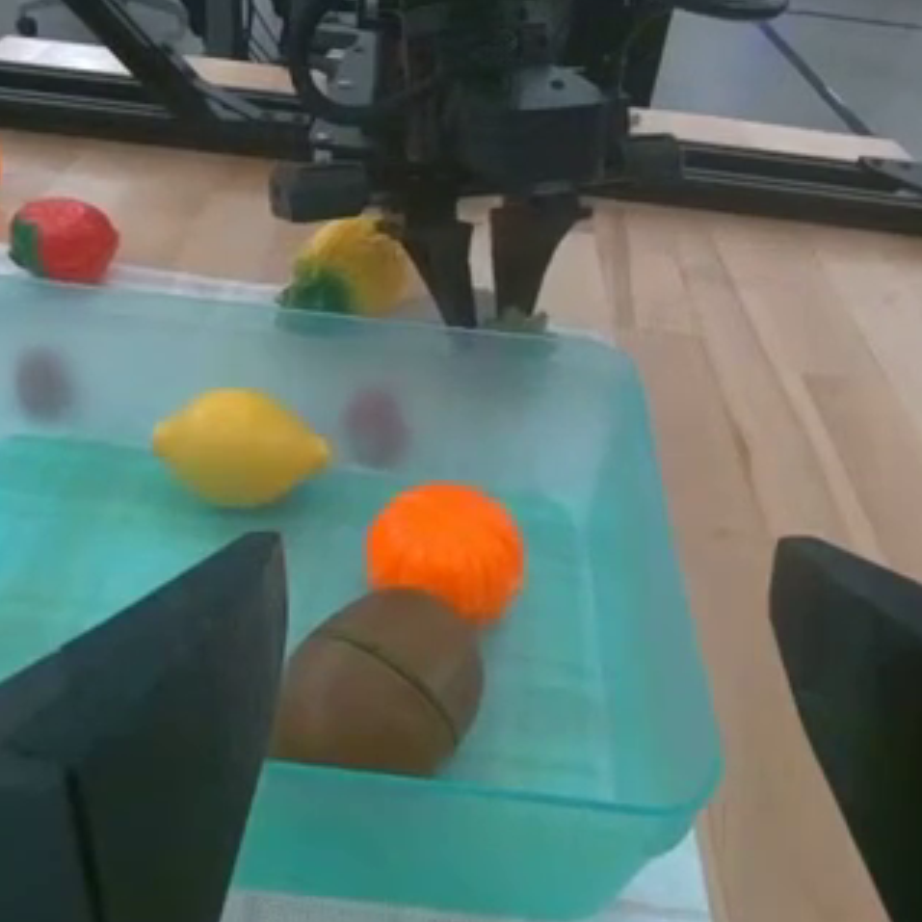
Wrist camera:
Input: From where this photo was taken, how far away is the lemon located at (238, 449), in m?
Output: 0.328
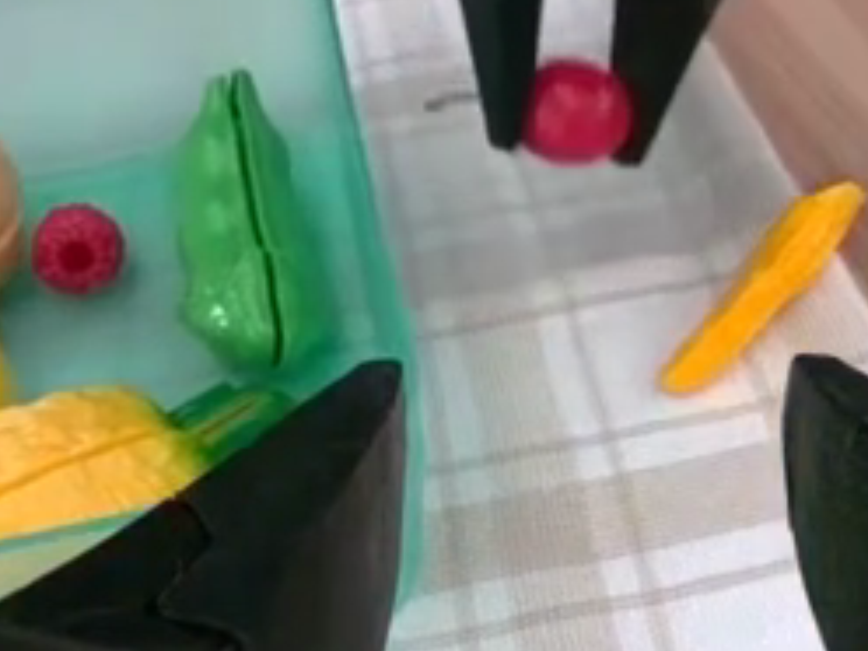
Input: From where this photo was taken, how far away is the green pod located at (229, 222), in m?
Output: 0.261
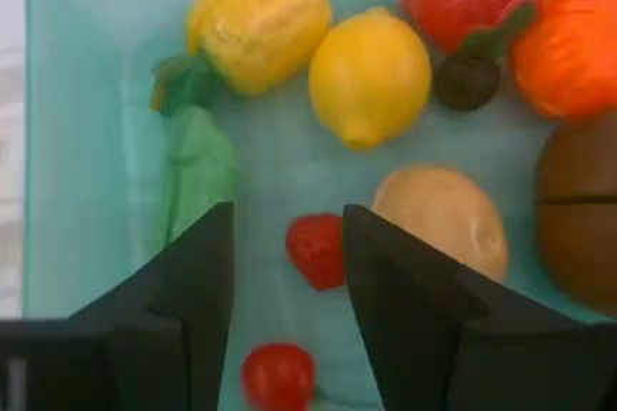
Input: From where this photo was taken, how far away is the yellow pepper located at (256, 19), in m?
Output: 0.166
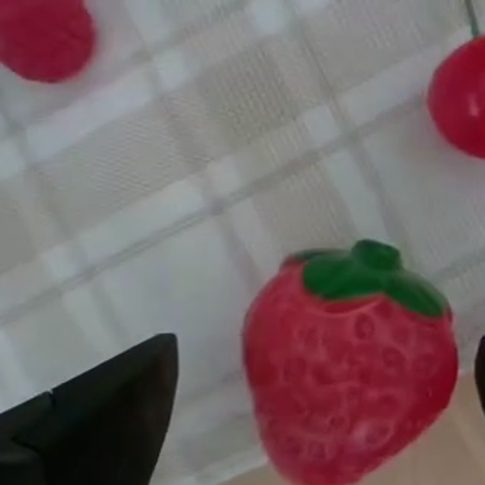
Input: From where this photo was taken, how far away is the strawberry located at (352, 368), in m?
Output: 0.078
